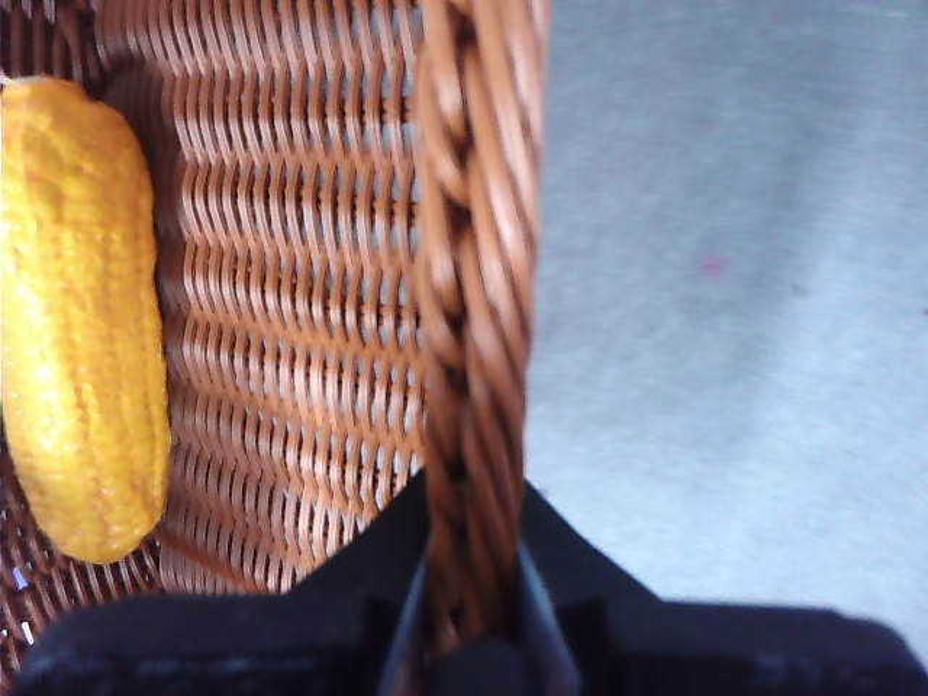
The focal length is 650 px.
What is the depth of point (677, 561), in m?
0.32
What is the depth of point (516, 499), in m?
0.10
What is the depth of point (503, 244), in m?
0.09
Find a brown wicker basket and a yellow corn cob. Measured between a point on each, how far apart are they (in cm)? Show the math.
Brown wicker basket: at (340, 276), depth ≈ 17.4 cm
Yellow corn cob: at (81, 361), depth ≈ 18.4 cm
Gap across the image ≈ 7.8 cm
Depth gap = 18.4 - 17.4 = 1.0 cm
Distance = √(gap across the image² + depth gap²) = √(7.8² + 1.0²) = 7.9 cm
